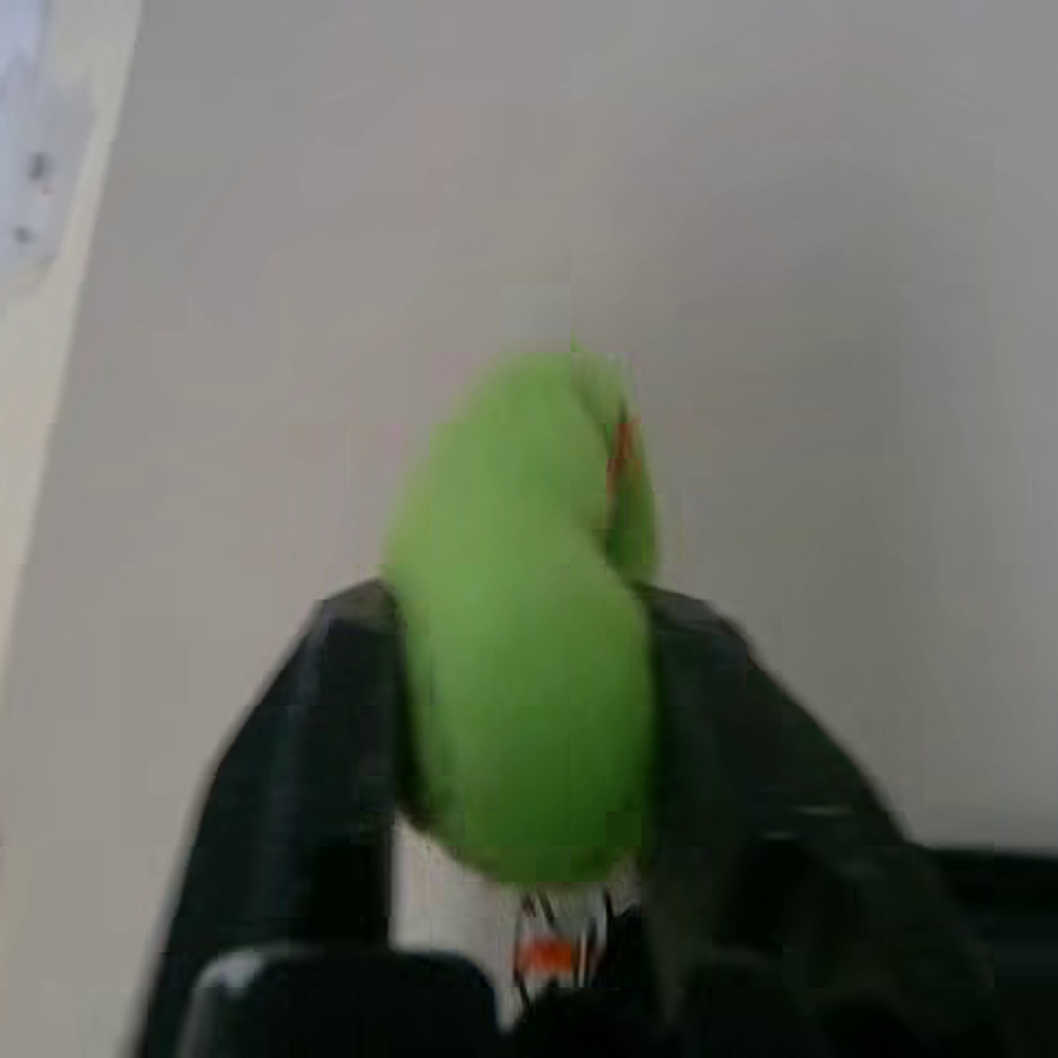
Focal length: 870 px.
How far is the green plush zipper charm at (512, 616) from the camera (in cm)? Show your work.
True size ≈ 2.2 cm
Endpoints: (402, 616), (644, 616)
Size in the image = 644 - 402 = 242 px
Distance = focal length * true size / size in the image = 870 * 2.2 / 242 = 7.9 cm
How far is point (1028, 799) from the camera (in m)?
0.112
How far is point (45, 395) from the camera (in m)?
0.422
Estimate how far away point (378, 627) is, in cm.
7.9
